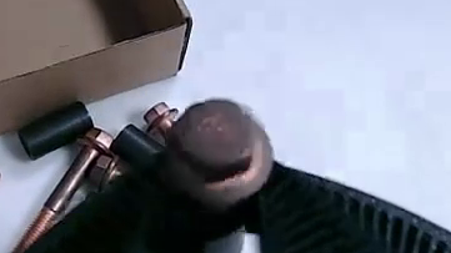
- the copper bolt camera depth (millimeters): 274
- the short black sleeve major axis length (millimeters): 35
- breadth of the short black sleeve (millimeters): 18
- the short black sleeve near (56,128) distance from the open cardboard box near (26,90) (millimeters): 27
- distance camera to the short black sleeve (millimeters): 282
